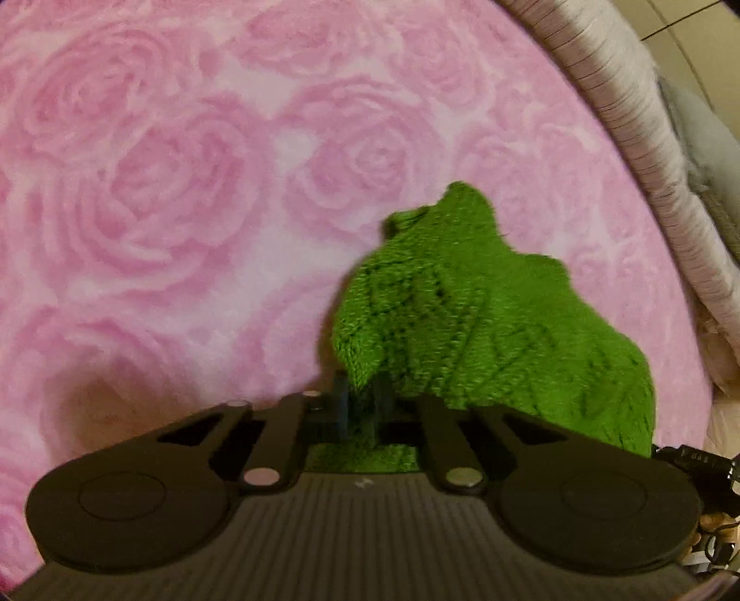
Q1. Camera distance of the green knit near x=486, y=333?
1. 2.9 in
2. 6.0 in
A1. 2. 6.0 in

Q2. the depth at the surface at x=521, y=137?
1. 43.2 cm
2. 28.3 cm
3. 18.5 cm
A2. 2. 28.3 cm

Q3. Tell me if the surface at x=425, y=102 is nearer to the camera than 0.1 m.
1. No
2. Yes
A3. 1. No

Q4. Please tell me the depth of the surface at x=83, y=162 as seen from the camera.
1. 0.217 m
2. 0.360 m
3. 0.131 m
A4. 3. 0.131 m

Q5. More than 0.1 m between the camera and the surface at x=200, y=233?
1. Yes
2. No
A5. 1. Yes

